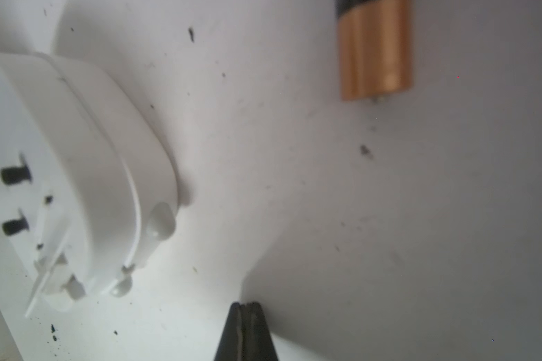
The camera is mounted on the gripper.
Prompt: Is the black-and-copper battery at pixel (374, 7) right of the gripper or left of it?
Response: Right.

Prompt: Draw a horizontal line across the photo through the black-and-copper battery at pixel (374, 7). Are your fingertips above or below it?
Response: Below.

